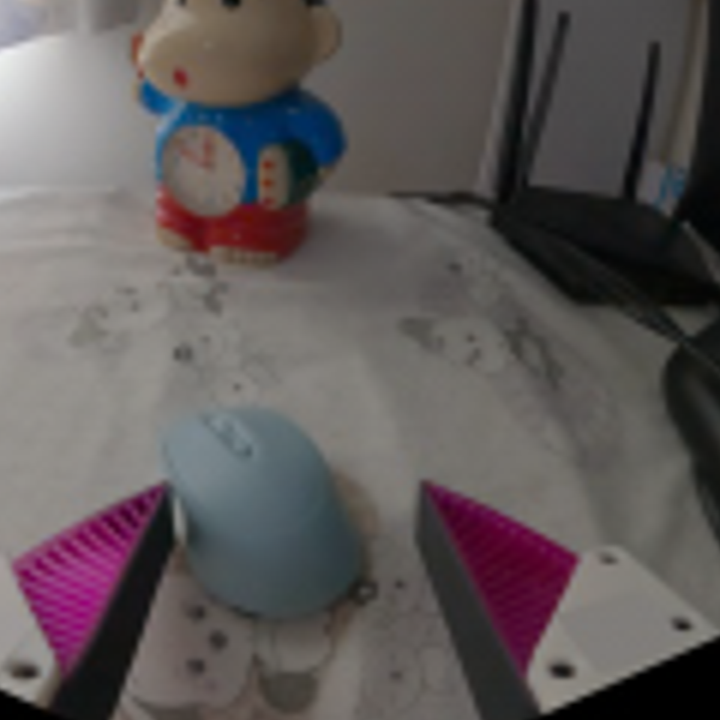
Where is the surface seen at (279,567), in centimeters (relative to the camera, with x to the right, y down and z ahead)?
(-2.6, 7.3, 17.3)

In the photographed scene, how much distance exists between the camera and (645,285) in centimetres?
39.0

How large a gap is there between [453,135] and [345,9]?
21.7 centimetres

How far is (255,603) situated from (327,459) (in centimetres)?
8.2

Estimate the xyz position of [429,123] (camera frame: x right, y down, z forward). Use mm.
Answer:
(96, -303, 629)

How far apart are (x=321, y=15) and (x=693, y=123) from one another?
634 mm

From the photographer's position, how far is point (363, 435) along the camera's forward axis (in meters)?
0.252

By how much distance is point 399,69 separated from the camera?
579 millimetres

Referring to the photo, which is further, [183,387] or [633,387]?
[633,387]

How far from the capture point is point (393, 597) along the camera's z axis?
0.625ft

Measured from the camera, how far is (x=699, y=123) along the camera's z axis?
0.326 metres

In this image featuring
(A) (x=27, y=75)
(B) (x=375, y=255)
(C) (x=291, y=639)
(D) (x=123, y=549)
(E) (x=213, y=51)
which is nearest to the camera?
(D) (x=123, y=549)

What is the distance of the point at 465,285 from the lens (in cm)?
37.1

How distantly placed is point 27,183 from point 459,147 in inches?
24.08

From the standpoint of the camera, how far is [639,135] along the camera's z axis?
1.477ft

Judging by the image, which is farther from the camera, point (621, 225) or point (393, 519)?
point (621, 225)

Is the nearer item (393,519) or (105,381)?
(393,519)

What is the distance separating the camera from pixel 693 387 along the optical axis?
26.2 cm

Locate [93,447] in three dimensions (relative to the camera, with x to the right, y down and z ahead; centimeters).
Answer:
(-12.0, 4.3, 21.6)

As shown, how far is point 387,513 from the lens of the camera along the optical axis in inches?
8.66

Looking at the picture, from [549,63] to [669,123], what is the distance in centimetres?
37.7

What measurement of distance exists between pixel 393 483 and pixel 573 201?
13.56 inches

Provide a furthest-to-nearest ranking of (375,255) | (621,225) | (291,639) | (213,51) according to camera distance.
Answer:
(621,225), (375,255), (213,51), (291,639)
